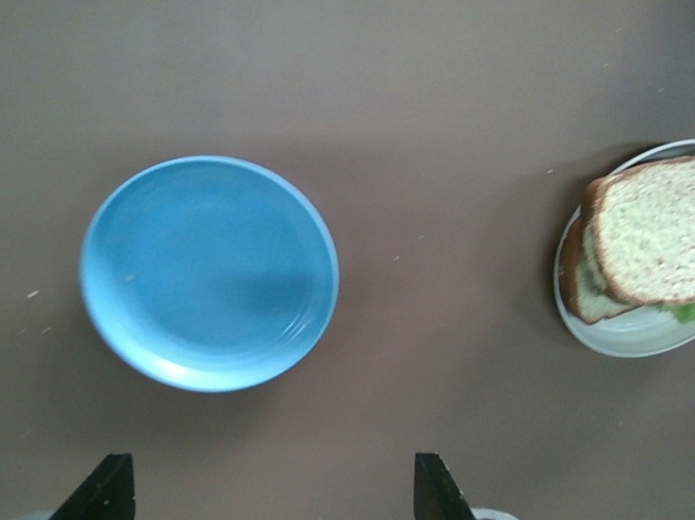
Up or down in the image to point at the blue plate at (210, 272)? -> Up.
What is the projected distance from the fingertips to the beige plate at (632, 341) along the approach direction? -> Roughly 28.2 centimeters.
left or right of the gripper, the beige plate at (632, 341)? -> Right.
What direction, left or right, puts the gripper in line with the blue plate at (210, 272)? -> Left.
How far is it, along the gripper's heading, from the fingertips to the blue plate at (210, 272)? -> Roughly 23.4 centimeters.
